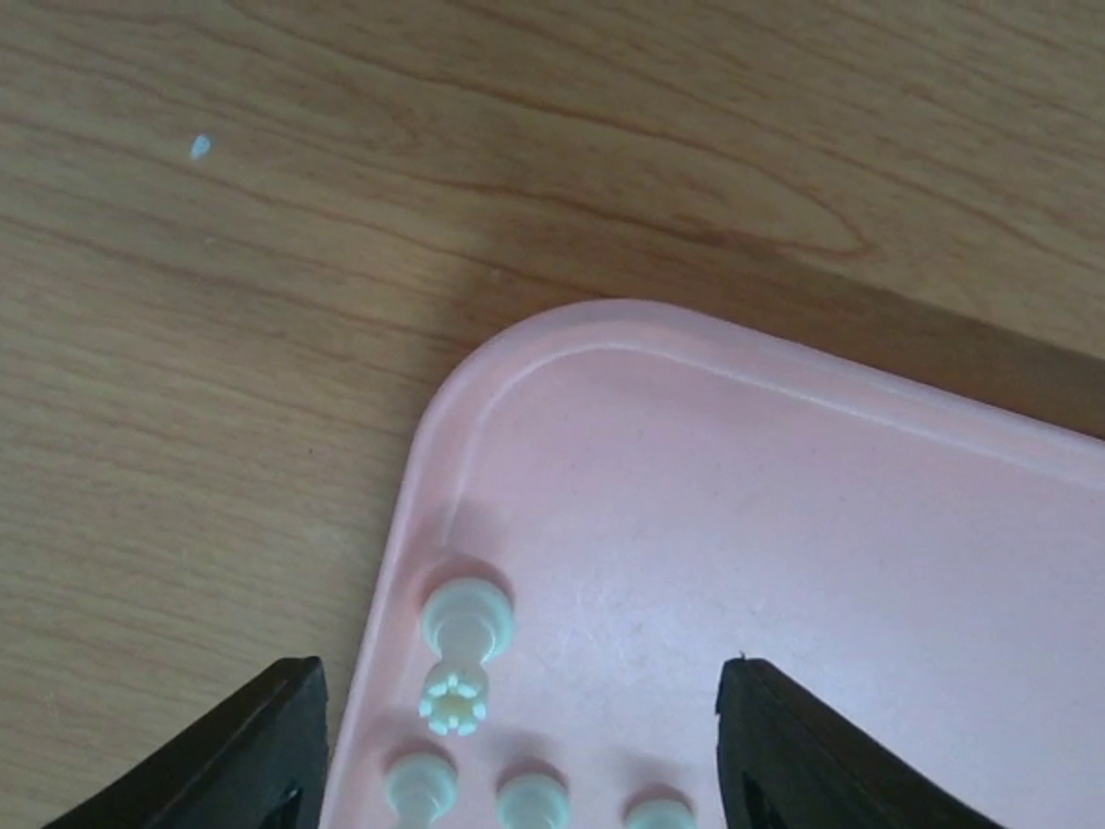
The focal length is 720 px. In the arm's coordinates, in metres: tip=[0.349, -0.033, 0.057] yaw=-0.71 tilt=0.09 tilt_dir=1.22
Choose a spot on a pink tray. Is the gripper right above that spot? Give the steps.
Pink tray: at (692, 491)
Spot straight below the gripper: (531, 550)
Offset right in the image ≈ 0.029 m
Offset up in the image ≈ 0.012 m
Image right, in the arm's axes = (cos(yaw), sin(yaw)) = (cos(-0.71), sin(-0.71)) = (0.758, -0.652)
Image up, in the arm's axes = (-sin(yaw), cos(yaw)) = (0.652, 0.758)
Move = offset right × image right + offset up × image up = 0.029 × (0.758, -0.652) + 0.012 × (0.652, 0.758) = (0.030, -0.010) m
New position = tip + move = (0.349, -0.033) + (0.030, -0.010) = (0.379, -0.043) m
Distance to move = √(0.030² + (-0.010)²) = 0.032 m
Lined up (within 0.02 m)? 0.032 ≥ 0.02, so no
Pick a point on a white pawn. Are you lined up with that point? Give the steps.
White pawn: at (532, 804)
Spot straight below the gripper: (531, 550)
Offset right in the image ≈ 0.000 m
Offset up in the image ≈ -0.060 m
Image right, in the arm's axes = (cos(yaw), sin(yaw)) = (cos(-0.71), sin(-0.71)) = (0.758, -0.652)
Image up, in the arm's axes = (-sin(yaw), cos(yaw)) = (0.652, 0.758)
Move = offset right × image right + offset up × image up = 0.000 × (0.758, -0.652) + (-0.060) × (0.652, 0.758) = (-0.039, -0.045) m
New position = tip + move = (0.349, -0.033) + (-0.039, -0.045) = (0.310, -0.078) m
Distance to move = √((-0.039)² + (-0.045)²) = 0.060 m
Lined up (within 0.02 m)? 0.060 ≥ 0.02, so no
